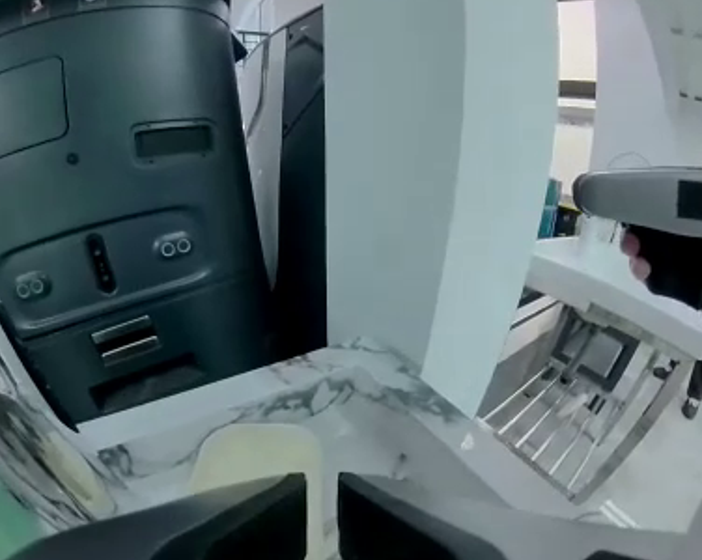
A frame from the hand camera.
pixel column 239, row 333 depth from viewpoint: 0.510 meters
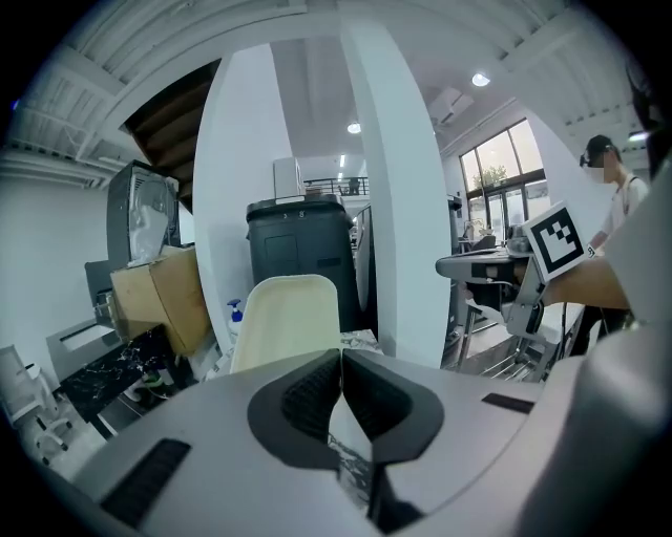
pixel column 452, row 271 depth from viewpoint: 0.197 meters
